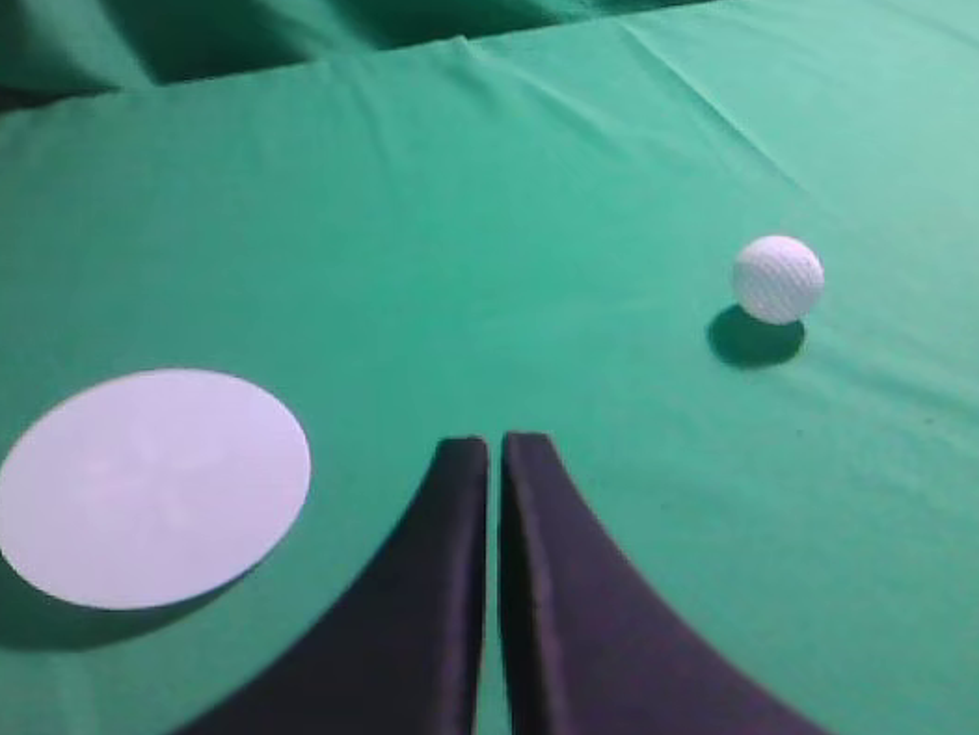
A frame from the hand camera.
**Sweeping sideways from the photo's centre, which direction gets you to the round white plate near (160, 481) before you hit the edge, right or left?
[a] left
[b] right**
a

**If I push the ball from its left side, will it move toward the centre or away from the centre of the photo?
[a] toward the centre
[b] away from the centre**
b

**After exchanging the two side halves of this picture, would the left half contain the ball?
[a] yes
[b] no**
a

